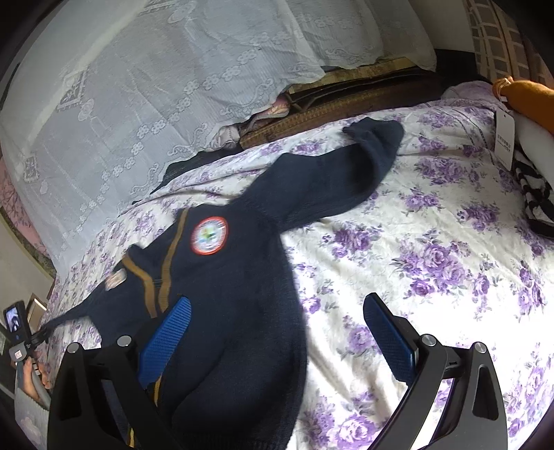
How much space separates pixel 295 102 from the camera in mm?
521

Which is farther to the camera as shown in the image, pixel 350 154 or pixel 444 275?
pixel 350 154

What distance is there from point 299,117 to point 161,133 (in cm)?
42.3

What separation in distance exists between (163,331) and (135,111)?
701 millimetres

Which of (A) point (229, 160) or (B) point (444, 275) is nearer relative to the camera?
(B) point (444, 275)

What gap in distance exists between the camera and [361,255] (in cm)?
19.1

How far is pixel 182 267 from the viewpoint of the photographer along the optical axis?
0.260 meters

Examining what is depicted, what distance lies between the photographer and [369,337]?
13.6 centimetres

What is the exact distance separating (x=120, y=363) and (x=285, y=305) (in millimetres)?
141

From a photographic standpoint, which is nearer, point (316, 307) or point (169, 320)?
point (169, 320)

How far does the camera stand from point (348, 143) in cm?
29.5

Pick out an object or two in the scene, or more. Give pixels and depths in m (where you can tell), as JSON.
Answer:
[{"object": "lace cover", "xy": [166, 80]}, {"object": "navy cardigan", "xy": [235, 312], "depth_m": 0.195}, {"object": "striped garment", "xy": [533, 197]}, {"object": "flowered bedsheet", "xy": [433, 263], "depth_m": 0.149}, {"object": "paper tag", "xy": [504, 142]}]

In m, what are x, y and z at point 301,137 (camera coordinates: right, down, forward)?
(0.042, -0.180, 0.358)

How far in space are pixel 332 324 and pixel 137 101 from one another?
739mm

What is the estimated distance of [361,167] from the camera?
252mm

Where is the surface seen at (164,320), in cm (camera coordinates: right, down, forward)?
(-5.2, 3.9, 8.1)

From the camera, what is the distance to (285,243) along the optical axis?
244 millimetres

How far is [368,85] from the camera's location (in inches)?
18.16
